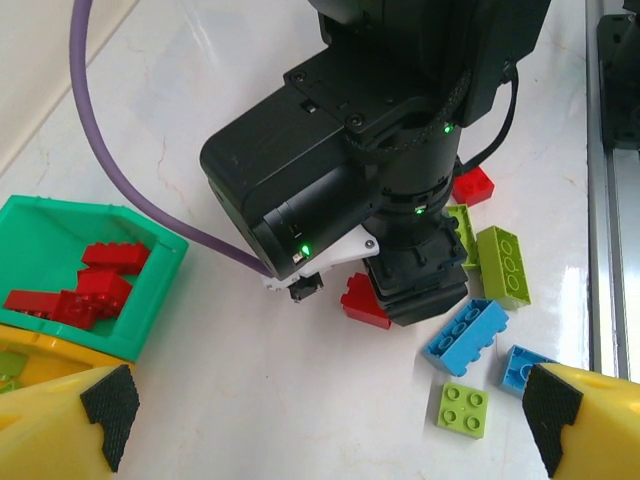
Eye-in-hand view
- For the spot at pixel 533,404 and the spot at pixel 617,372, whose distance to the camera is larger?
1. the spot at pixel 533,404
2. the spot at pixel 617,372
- 2. the spot at pixel 617,372
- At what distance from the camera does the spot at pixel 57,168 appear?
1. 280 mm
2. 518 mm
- 2. 518 mm
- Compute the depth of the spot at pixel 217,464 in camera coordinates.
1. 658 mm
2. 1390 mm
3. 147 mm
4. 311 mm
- 4. 311 mm
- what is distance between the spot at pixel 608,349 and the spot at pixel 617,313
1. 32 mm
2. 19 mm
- 1. 32 mm
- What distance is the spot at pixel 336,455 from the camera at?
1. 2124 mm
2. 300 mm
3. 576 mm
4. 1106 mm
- 2. 300 mm
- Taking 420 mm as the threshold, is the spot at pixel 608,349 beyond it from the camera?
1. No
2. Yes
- 1. No
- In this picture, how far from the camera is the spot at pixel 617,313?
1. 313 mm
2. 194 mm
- 1. 313 mm
